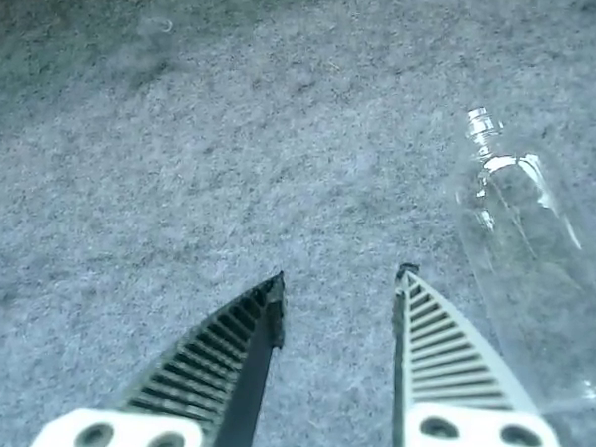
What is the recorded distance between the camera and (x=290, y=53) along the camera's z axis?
0.241 meters

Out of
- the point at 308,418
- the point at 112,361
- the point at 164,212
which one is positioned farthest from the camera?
the point at 164,212

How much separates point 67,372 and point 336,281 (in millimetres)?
123

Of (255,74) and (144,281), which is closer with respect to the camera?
(144,281)

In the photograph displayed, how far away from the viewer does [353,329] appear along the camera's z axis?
0.179m

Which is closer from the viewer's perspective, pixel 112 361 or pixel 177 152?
pixel 112 361

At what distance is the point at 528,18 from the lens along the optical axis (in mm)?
221

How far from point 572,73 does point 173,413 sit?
0.217 m

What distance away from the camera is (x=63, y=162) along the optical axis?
0.243m

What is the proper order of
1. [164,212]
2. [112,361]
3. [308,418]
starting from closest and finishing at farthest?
1. [308,418]
2. [112,361]
3. [164,212]

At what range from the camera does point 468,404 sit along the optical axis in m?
0.079

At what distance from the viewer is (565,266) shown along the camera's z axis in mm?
174

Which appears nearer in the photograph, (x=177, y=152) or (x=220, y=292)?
(x=220, y=292)

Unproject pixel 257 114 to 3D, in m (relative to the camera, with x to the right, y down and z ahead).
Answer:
(-0.021, -0.056, 0.229)

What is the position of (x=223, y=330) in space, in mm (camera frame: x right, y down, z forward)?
(-18, 25, 107)

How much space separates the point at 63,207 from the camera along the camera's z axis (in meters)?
0.230

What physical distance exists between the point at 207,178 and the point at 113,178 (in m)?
0.052

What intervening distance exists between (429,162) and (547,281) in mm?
67

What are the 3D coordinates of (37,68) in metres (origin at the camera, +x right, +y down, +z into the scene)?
(-0.160, -0.095, 0.277)

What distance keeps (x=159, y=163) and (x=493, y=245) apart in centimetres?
16.1

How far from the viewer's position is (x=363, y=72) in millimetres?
227

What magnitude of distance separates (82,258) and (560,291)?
207 mm

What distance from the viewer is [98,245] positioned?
0.217 metres
